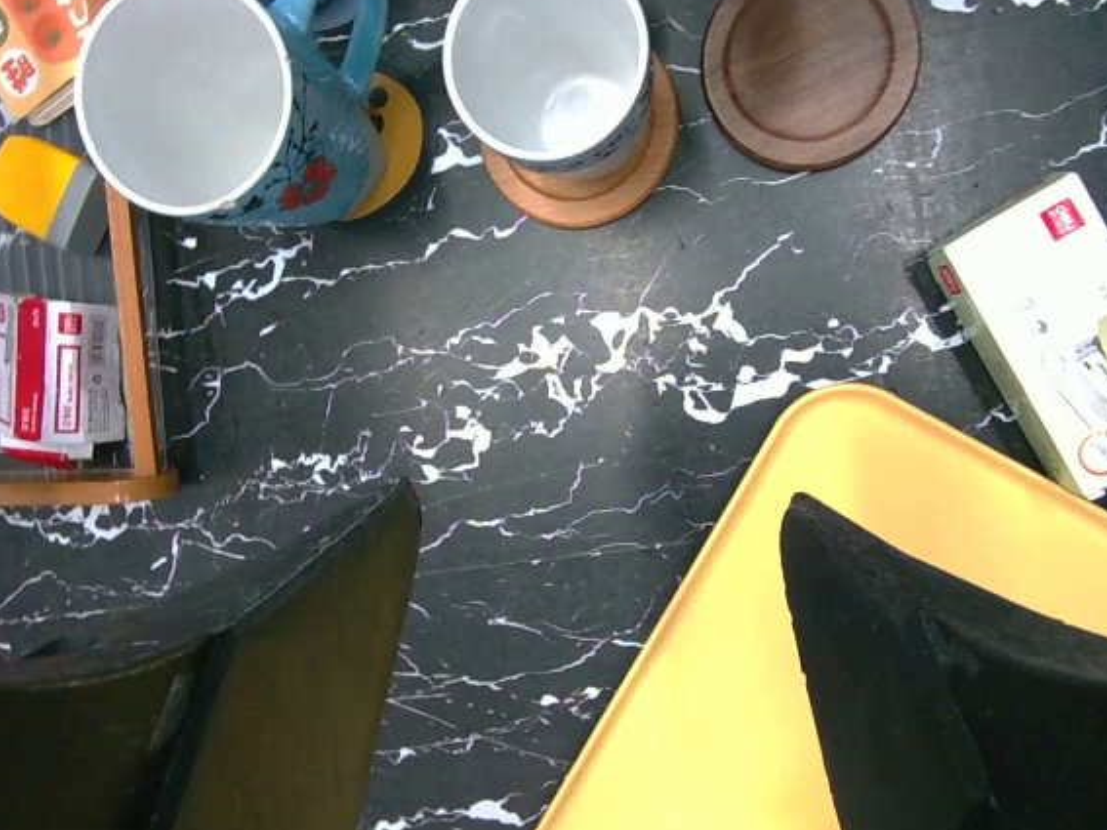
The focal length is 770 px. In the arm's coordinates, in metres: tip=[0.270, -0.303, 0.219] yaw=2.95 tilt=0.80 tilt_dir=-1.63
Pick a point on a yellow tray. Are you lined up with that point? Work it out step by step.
Yellow tray: pixel (678, 719)
Going straight down, the gripper lands at: (665, 417)
Offset right in the picture ≈ 0.008 m
Offset up in the picture ≈ -0.142 m
Picture right, in the arm's axes = (cos(yaw), sin(yaw)) = (cos(2.95), sin(2.95)) = (-0.982, 0.190)
Picture up, in the arm's axes = (-sin(yaw), cos(yaw)) = (-0.190, -0.982)
Move = offset right × picture right + offset up × picture up = 0.008 × (-0.982, 0.190) + (-0.142) × (-0.190, -0.982) = (0.019, 0.141) m
Target = tip + move = (0.270, -0.303) + (0.019, 0.141) = (0.289, -0.162) m
Length of the move = √(0.019² + 0.141²) = 0.142 m
Lined up (within 0.02 m)? 0.142 ≥ 0.02, so no
